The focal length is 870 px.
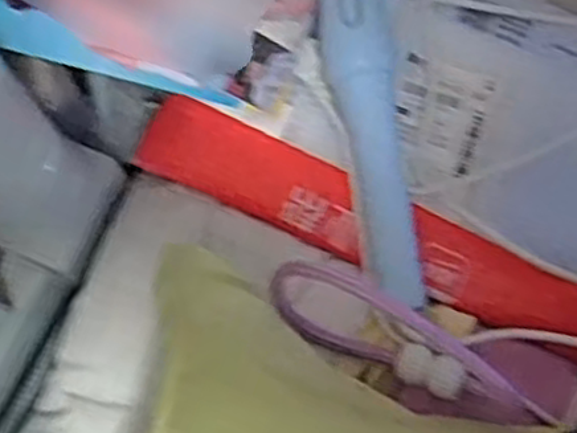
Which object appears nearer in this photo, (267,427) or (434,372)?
(267,427)

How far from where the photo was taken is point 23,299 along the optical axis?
582mm

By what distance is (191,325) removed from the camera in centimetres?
49.0

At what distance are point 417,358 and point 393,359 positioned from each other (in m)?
0.02

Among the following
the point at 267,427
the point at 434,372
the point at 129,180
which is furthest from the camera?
the point at 129,180

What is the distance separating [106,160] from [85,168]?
0.089 ft

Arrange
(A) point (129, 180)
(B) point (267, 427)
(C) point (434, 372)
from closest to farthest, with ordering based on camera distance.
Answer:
1. (B) point (267, 427)
2. (C) point (434, 372)
3. (A) point (129, 180)

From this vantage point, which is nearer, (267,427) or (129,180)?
(267,427)

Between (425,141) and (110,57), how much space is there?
22.6cm

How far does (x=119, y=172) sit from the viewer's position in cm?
60.7

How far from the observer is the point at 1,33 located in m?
0.48

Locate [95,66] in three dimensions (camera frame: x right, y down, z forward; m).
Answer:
(-0.114, -0.089, 0.517)

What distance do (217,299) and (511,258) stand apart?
0.694 feet

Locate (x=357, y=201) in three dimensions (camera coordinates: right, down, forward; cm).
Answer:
(4.8, -1.0, 60.4)

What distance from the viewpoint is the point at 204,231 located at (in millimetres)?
601

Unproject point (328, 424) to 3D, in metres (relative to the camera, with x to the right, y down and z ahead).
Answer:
(0.022, 0.113, 0.472)

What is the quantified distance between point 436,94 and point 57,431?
1.134ft

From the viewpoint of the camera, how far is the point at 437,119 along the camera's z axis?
615mm

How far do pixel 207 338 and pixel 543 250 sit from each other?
255mm

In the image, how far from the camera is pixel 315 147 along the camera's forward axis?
0.61m

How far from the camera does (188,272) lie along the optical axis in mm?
510

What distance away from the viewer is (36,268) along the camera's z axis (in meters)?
0.58
